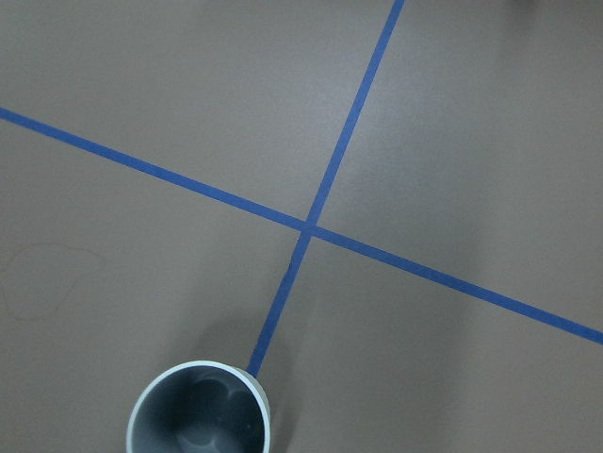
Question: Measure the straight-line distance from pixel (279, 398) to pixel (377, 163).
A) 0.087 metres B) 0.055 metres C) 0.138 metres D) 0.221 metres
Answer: D

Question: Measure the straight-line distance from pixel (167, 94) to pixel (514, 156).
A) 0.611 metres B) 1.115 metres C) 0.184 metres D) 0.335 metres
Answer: D

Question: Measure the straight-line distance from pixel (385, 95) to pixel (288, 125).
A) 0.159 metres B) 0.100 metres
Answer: B

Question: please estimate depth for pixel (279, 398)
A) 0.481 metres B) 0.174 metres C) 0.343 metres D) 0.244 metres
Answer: C

